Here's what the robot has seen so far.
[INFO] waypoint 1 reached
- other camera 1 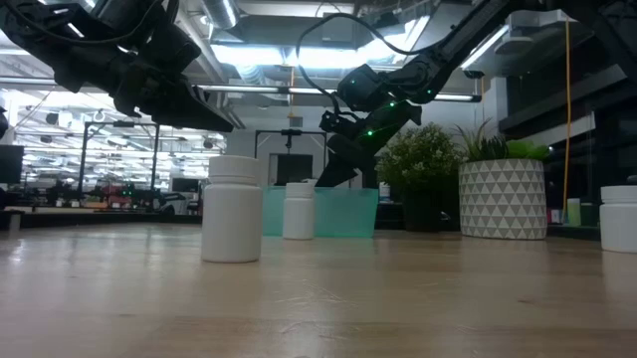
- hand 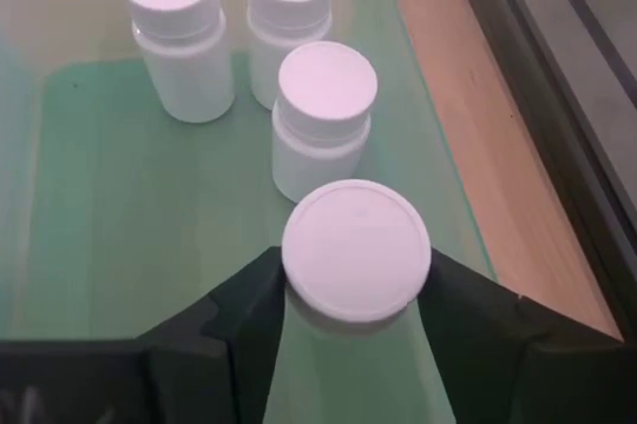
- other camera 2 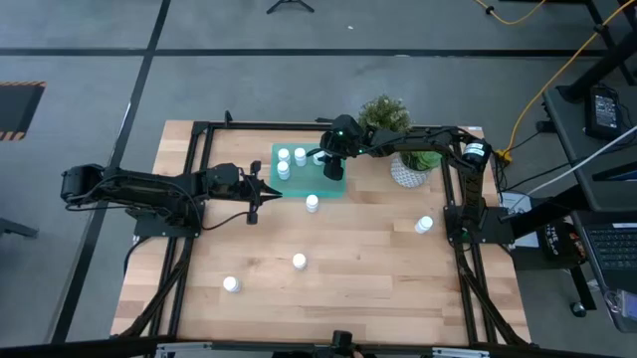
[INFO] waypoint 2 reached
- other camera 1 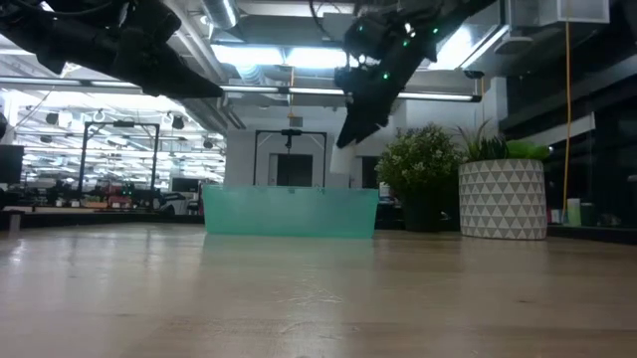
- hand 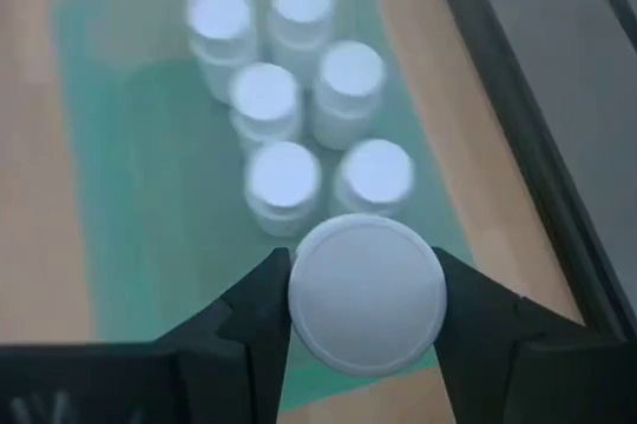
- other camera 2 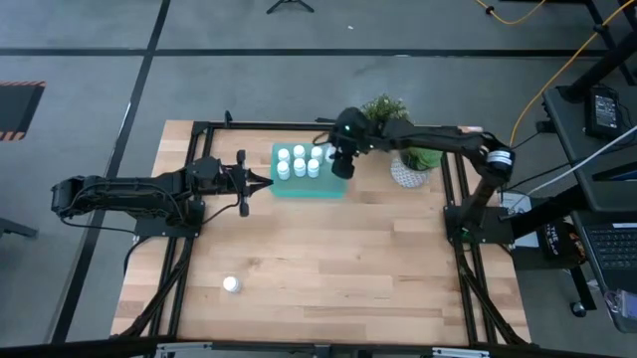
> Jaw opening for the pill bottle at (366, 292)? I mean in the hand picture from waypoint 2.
roughly 34 millimetres
